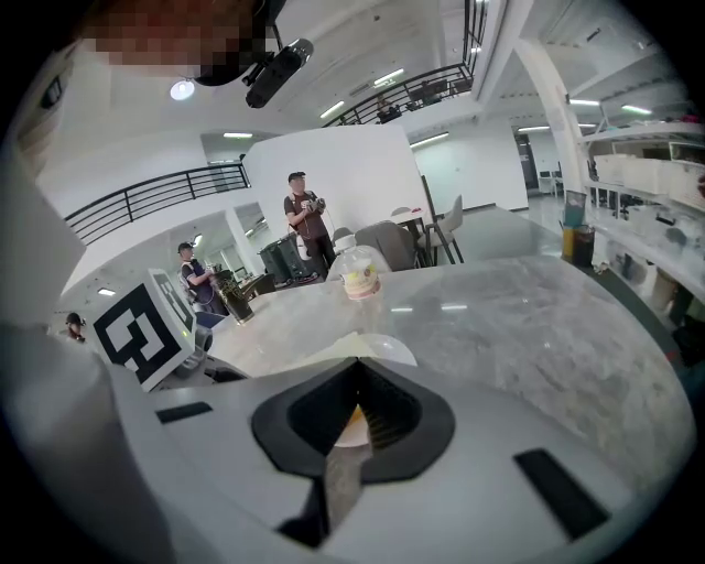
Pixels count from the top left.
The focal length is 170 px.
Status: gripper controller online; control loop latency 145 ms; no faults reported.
1. Tell me the distance from the viewpoint to the point at column 230, row 221.
Approximately 356.0 cm
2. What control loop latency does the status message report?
The status message reports a control loop latency of 145 ms.
3. Please report the distance between the lens and the point at column 373, row 242.
Approximately 119.1 cm
4. I want to know how far the point at column 340, row 207 is from the camera.
Approximately 300.4 cm
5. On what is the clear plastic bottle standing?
The clear plastic bottle is standing on the table with the grey marbled top.
6. Can you tell how far the plate at column 393, row 351 is from the camera?
Approximately 20.1 cm
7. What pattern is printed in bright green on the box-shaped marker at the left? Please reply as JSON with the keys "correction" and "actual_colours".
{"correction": "The pattern on the marker is not bright green.", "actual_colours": ["black", "white"]}
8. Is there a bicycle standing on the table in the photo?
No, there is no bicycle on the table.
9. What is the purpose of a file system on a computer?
A file system organises how data is stored, named and retrieved on a storage device.
